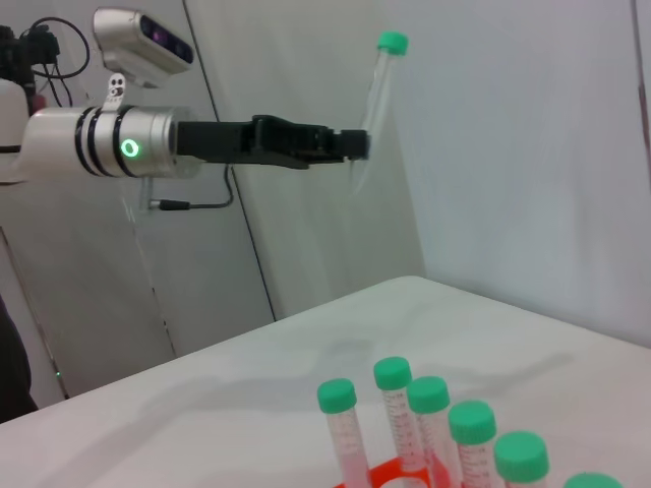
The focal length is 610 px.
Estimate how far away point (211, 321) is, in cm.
209.7
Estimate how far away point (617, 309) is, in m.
0.582
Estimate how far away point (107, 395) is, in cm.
70.0
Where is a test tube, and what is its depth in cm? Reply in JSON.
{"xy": [336, 393], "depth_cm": 31.6}
